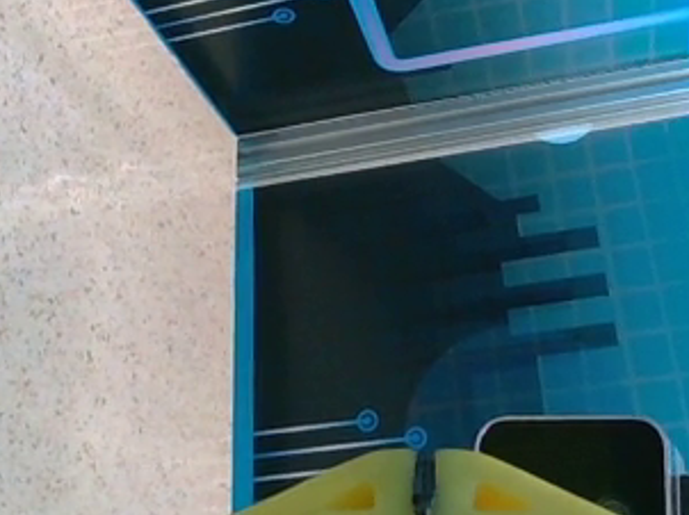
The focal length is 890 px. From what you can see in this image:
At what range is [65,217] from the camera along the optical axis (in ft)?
1.653

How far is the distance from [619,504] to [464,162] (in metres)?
0.641

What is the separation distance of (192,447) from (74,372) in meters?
0.157

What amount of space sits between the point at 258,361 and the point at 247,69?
0.253 m

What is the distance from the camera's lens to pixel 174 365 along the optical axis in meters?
0.617

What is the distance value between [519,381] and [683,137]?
0.848ft

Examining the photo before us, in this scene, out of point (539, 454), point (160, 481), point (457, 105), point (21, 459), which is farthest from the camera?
point (457, 105)

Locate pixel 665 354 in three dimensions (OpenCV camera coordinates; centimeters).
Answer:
(25.4, 7.7, 69.4)

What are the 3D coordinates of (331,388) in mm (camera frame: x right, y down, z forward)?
(-9, 109, 766)

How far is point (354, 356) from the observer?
0.771 meters

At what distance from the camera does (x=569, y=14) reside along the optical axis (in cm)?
69.7

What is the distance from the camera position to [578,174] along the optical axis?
770 mm

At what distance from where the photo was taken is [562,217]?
29.94 inches

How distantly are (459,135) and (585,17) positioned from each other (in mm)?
160

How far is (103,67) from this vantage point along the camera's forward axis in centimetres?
57.3

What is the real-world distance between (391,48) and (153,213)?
25.0 centimetres

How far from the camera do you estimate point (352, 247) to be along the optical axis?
0.811m

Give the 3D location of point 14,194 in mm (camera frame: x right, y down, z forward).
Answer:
(-166, -32, 461)

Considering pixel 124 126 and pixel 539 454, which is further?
pixel 124 126

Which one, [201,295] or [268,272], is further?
[268,272]

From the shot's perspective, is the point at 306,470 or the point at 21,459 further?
the point at 306,470

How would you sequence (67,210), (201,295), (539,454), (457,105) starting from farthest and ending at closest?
(457,105) > (201,295) > (67,210) > (539,454)

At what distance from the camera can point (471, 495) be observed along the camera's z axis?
0.266 ft
